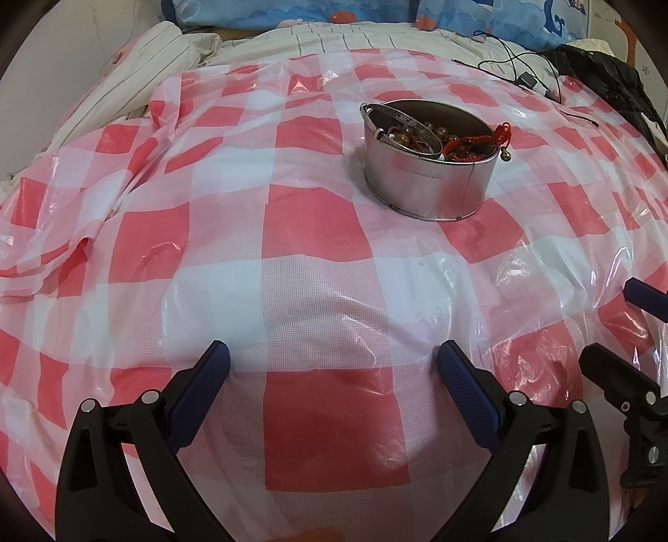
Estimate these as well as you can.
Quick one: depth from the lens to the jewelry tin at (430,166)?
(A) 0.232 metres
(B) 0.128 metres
(B)

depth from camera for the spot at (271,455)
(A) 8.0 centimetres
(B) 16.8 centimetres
(A)

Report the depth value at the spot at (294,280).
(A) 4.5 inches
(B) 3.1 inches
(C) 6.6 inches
(A)

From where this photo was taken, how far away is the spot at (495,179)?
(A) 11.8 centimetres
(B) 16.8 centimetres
(B)

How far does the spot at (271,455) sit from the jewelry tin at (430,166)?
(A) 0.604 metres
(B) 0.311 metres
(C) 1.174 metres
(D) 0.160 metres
(D)

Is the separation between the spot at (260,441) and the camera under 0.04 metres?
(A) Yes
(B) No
(B)

